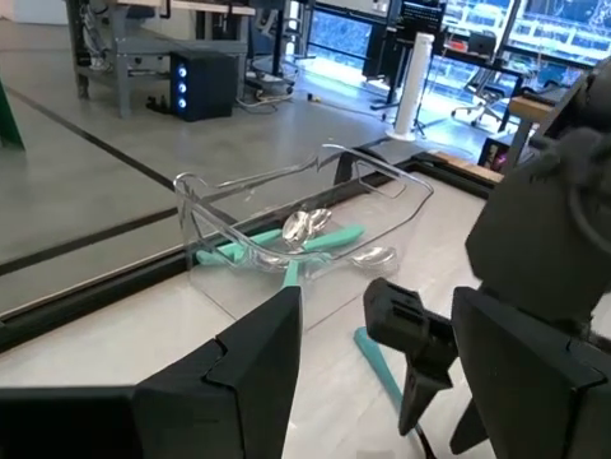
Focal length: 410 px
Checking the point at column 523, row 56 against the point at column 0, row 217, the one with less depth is the point at column 0, row 217.
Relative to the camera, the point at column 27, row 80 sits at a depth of 3.72 m.
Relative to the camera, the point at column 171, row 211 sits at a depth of 2.19 m.
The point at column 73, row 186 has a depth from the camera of 2.27 m.
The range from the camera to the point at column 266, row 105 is 4.08 m.
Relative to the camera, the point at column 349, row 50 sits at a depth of 4.86 m.
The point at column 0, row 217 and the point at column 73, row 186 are 0.38 m apart.
